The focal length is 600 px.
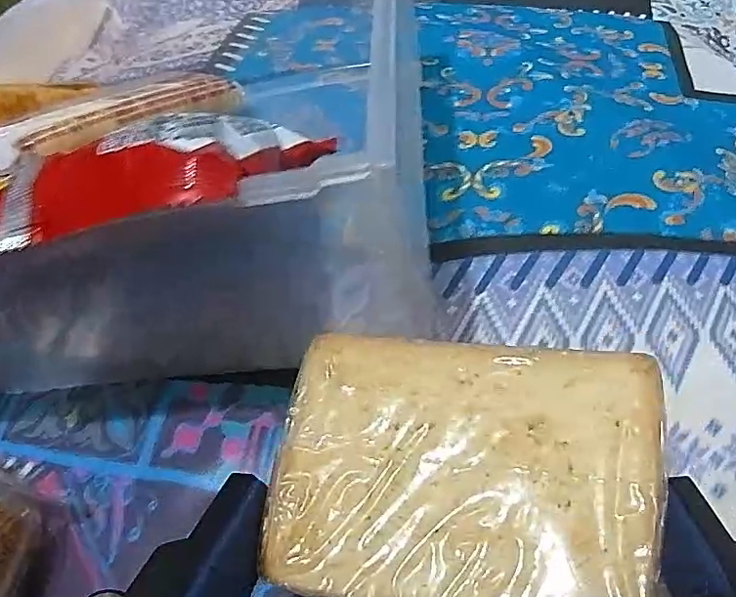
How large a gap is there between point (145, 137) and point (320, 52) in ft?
0.564

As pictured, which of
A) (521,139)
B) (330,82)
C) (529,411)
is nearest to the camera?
(529,411)

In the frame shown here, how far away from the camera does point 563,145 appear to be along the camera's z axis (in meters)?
0.204

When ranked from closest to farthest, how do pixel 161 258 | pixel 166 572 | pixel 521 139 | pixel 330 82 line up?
pixel 166 572 → pixel 161 258 → pixel 521 139 → pixel 330 82

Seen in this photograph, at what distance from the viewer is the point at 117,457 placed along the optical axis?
0.162 m

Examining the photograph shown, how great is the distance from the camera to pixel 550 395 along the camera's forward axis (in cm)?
10.4

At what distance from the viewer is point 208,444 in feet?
0.523

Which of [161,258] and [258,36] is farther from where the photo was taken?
[258,36]

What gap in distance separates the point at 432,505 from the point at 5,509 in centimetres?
11.9

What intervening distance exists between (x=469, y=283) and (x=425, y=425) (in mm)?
74

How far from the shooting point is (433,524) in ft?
0.318

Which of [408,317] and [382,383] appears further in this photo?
[408,317]

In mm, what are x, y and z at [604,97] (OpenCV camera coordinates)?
(93, -83, 223)

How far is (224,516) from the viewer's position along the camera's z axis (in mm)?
98

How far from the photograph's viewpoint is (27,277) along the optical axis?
128 mm

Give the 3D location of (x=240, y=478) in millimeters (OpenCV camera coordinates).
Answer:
(-25, 33, 109)

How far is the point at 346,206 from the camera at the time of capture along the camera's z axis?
0.110 m

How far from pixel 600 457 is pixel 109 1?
0.829 ft

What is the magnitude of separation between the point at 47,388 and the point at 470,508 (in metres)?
0.154

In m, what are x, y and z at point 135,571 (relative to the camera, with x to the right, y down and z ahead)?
(-0.063, 0.069, 0.138)

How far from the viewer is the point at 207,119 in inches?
5.63

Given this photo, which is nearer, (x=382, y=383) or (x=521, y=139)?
(x=382, y=383)

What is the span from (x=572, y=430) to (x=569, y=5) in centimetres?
32.7
